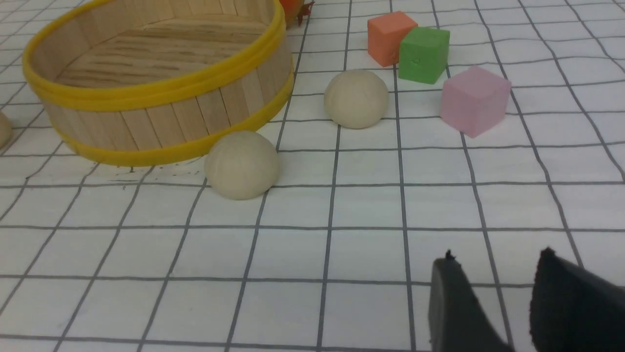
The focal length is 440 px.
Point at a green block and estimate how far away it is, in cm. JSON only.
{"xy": [424, 47], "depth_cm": 37.5}
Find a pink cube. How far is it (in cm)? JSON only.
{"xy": [476, 91], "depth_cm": 32.0}
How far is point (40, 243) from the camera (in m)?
0.329
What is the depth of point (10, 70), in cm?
55.2
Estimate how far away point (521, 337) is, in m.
0.215
